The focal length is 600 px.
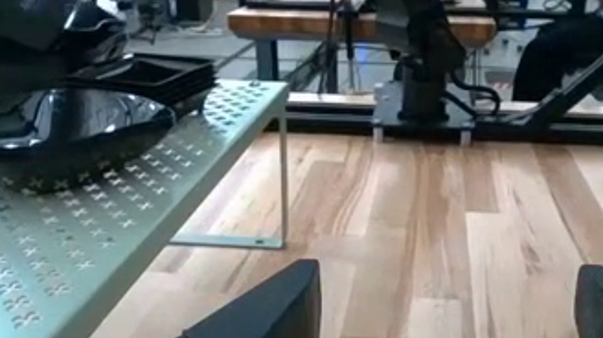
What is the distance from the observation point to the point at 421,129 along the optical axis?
72.6 cm

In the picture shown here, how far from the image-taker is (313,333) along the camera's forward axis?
98 mm

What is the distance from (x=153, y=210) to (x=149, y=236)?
0.020 metres

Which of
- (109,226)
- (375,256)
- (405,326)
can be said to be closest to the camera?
(109,226)

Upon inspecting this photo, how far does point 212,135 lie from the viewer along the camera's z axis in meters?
0.351

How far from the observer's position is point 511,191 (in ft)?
1.913

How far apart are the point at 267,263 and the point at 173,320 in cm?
8.9

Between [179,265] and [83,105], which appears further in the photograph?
[179,265]

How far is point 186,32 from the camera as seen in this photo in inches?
207.14

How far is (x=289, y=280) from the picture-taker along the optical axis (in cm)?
9.7

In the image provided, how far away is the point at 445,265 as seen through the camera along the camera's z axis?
1.511 ft

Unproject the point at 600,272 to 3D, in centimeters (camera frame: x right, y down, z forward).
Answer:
(5.1, 1.8, 9.4)

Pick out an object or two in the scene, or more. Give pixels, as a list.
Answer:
- plates (46, 131)

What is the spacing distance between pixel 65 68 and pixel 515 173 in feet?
1.489

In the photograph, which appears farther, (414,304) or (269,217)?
(269,217)

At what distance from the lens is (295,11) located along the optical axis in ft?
5.771

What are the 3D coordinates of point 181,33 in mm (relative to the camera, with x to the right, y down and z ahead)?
(-964, -1114, 5222)

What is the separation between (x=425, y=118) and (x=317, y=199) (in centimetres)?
22.6
